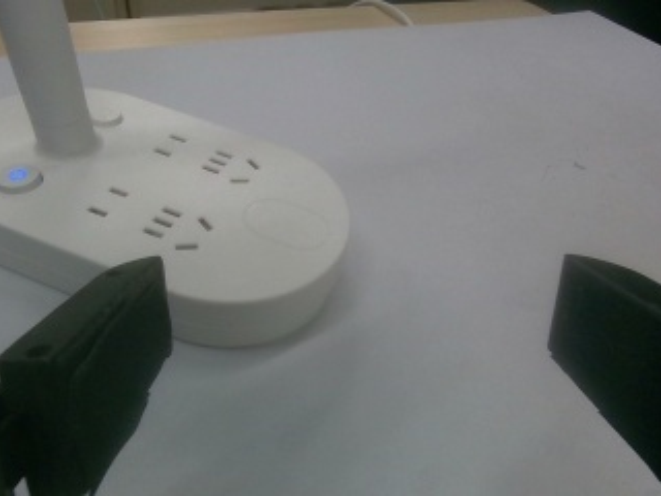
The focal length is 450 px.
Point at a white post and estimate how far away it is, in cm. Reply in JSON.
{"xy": [50, 71], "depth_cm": 16.1}
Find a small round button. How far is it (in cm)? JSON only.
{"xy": [21, 180], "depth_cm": 17.0}
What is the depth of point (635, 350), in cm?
6.6
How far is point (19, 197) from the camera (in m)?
0.168
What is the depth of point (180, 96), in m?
0.286
